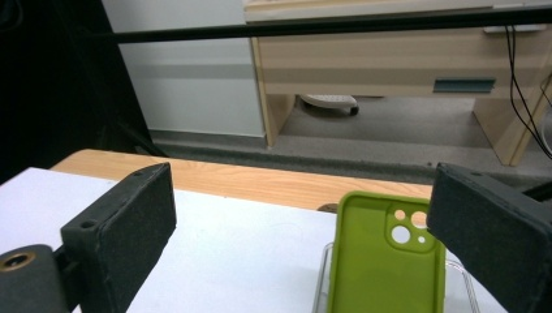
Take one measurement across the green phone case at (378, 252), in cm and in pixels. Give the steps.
True size ≈ 7.6 cm
Edges: (333, 252), (444, 252)
Apparent size = 444 − 333 = 111 px
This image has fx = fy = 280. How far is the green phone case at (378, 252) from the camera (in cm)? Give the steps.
Distance = focal length × true size ÷ apparent size = 280 × 7.6 ÷ 111 = 19.2 cm
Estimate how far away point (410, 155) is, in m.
1.459
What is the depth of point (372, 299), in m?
0.202
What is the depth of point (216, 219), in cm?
36.1
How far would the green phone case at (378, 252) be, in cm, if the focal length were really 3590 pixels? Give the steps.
Distance = focal length × true size ÷ apparent size = 3590 × 7.6 ÷ 111 = 245.8 cm
